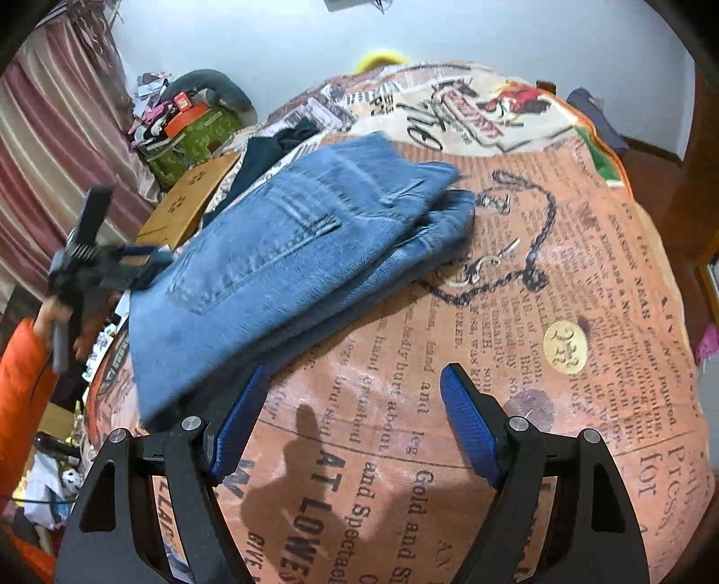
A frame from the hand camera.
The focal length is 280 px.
Please report the distance between the lens and the surface at (248,386).
Answer:
9.3 cm
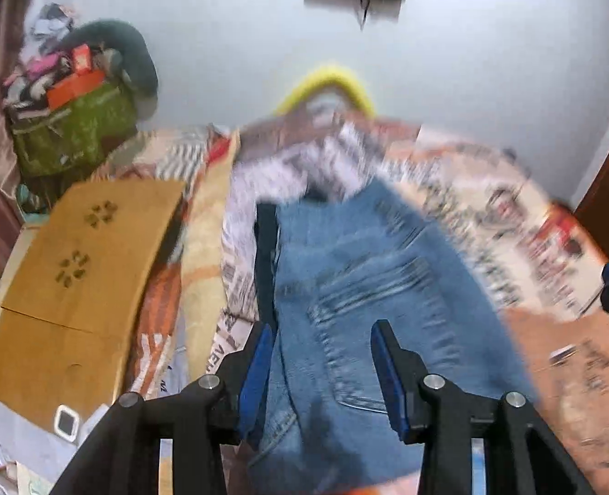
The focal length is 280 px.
Please report the distance between the lens and the surface at (311,297).
Answer:
27.9 cm
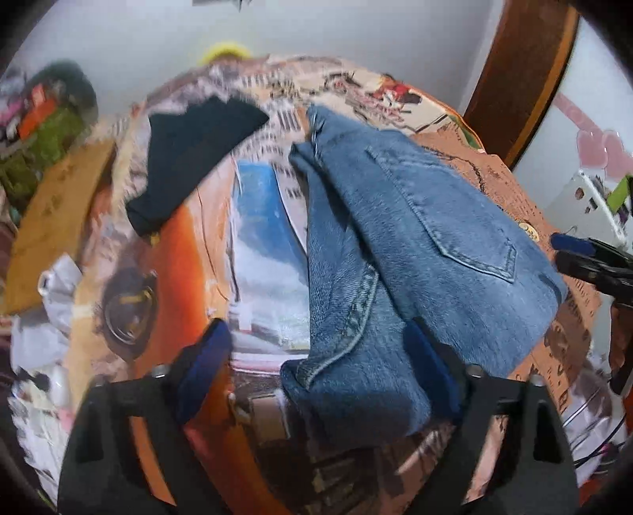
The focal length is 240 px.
Please report the distance between the lens and the surface at (306,422).
Answer:
9.5 cm
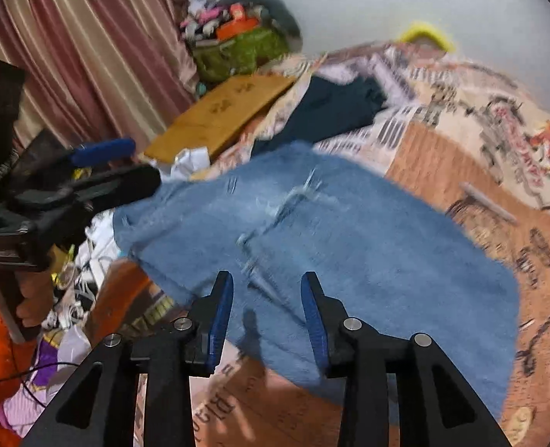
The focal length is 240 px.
Please report the distance between the lens and the surface at (325,206).
Answer:
22.7 cm
